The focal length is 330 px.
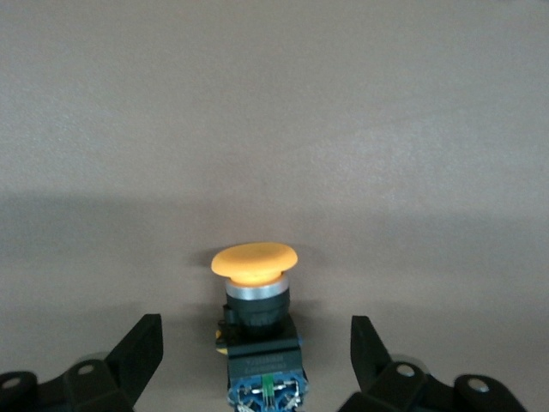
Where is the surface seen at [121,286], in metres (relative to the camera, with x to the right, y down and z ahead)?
(-0.076, 0.038, 0.162)

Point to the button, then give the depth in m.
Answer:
[262, 339], 0.141 m

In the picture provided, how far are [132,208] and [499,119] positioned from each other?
0.195 m

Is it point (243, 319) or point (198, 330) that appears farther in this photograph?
point (198, 330)

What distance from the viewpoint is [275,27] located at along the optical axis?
160mm

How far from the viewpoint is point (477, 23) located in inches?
6.72

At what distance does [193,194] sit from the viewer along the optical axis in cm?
16.2

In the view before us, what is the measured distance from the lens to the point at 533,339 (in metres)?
0.188

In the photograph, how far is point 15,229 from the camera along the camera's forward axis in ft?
0.510

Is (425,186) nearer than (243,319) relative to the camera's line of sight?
No

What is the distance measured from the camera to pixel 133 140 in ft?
0.517

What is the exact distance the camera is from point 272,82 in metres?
0.162

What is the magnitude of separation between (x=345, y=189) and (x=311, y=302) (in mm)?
61

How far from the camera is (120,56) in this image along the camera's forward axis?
154 mm

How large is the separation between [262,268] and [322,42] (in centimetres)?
11.3

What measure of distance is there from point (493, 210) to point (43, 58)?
0.778 feet

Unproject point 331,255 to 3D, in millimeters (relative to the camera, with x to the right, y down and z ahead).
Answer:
(28, 24, 172)
